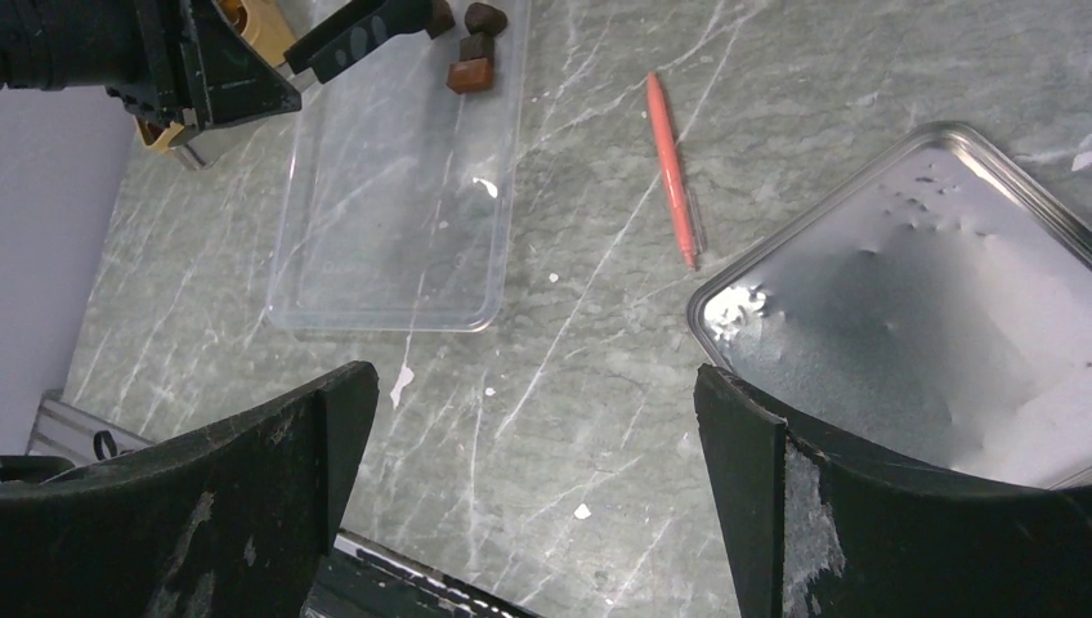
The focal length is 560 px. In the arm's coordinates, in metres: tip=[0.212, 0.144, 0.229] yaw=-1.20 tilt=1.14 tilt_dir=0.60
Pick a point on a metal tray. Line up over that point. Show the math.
Metal tray: at (900, 314)
Where the gripper would land: (710, 405)
Offset right in the image ≈ 0.105 m
Offset up in the image ≈ 0.047 m
Image right, in the arm's axes = (cos(yaw), sin(yaw)) = (cos(-1.20), sin(-1.20)) = (0.362, -0.932)
Image up, in the arm's axes = (-sin(yaw), cos(yaw)) = (0.932, 0.362)
Move = offset right · image right + offset up · image up = 0.105 · (0.362, -0.932) + 0.047 · (0.932, 0.362) = (0.082, -0.081) m
Target = tip + move = (0.212, 0.144) + (0.082, -0.081) = (0.294, 0.063) m
Length of the move = √(0.082² + (-0.081)²) = 0.115 m
Lined up before moving (within 0.02 m)? 0.115 ≥ 0.02, so no
